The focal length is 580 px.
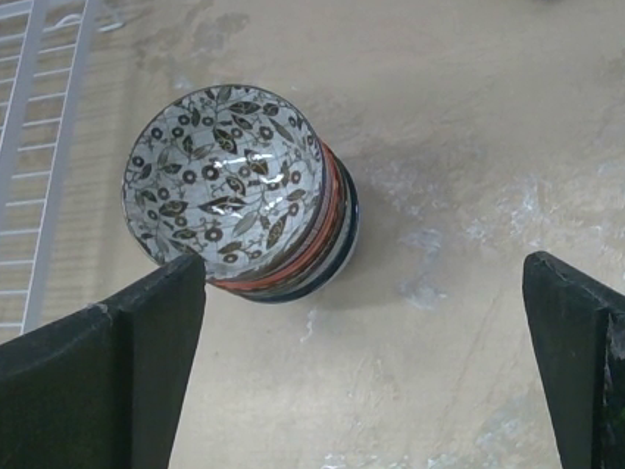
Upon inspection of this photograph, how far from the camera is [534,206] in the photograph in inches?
15.38

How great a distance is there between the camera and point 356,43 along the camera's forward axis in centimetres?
48.5

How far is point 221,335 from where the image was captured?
1.522 feet

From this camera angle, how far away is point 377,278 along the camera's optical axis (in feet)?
1.392

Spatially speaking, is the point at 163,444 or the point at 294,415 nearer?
the point at 163,444

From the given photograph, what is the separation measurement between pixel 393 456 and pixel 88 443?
32.9 cm

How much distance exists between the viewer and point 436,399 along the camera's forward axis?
386mm

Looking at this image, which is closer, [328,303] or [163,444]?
[163,444]

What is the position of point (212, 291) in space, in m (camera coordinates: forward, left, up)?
(0.478, 0.080, -0.046)

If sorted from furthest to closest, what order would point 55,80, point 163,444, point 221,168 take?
point 55,80 → point 221,168 → point 163,444

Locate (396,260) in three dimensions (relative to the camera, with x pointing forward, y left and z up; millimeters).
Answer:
(422, -62, -19)

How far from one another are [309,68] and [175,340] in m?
0.404

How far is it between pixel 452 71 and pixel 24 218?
0.429 m

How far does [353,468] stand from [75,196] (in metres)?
0.360

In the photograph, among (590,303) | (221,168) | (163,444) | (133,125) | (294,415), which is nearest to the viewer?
(590,303)

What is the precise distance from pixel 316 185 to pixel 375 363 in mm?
150

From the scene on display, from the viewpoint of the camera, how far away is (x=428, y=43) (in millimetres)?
457

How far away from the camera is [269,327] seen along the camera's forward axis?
1.474ft

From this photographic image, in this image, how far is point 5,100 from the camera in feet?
2.111

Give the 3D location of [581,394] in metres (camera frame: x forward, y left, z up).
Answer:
(0.106, -0.051, -0.030)

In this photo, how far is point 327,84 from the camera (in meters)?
0.486

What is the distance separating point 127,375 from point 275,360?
1.119 feet
